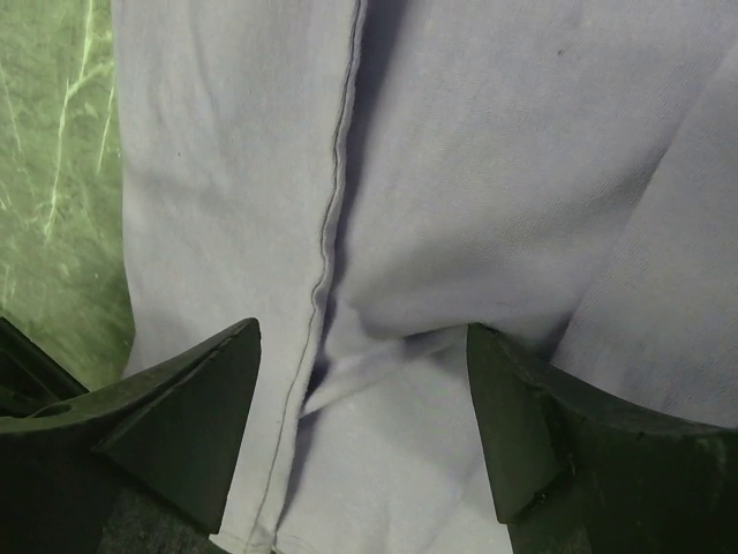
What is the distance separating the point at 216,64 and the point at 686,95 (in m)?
0.143

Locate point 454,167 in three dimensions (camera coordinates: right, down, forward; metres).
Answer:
(0.022, -0.031, 0.132)

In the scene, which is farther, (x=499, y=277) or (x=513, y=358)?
(x=499, y=277)

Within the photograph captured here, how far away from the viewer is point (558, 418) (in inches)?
2.99

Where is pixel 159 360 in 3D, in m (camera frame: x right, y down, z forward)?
(-0.122, 0.048, 0.251)

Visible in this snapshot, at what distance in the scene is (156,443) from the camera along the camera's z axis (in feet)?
0.267

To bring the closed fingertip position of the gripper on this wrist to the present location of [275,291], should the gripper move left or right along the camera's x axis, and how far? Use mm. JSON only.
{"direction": "left", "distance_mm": 36}

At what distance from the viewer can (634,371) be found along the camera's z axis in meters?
0.129

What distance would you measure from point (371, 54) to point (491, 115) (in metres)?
0.040

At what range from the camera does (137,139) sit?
0.192m

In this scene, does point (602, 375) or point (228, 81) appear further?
point (228, 81)

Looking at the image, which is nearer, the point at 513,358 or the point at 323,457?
the point at 513,358

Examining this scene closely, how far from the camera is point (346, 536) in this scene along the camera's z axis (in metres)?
0.229

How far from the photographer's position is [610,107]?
10.9 cm

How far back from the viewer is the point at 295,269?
17.1cm

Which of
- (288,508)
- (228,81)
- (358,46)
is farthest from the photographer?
(288,508)

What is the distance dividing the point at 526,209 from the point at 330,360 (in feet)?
0.326

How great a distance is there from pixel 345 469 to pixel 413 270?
113 millimetres

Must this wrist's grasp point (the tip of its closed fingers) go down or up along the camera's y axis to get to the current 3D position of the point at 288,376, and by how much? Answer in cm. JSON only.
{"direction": "down", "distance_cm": 2.6}

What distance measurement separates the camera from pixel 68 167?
0.779 feet

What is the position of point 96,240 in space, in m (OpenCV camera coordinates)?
(-0.157, -0.019, 0.249)

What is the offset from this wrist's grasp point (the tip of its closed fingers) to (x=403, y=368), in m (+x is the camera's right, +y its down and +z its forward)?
(0.015, 0.017, 0.021)

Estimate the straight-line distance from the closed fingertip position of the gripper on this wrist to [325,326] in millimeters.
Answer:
33

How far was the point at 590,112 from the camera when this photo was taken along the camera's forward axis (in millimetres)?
112

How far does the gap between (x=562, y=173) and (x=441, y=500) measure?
0.455ft

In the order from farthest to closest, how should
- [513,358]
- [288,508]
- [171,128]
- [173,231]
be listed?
1. [288,508]
2. [173,231]
3. [171,128]
4. [513,358]

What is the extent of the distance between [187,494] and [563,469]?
75 mm
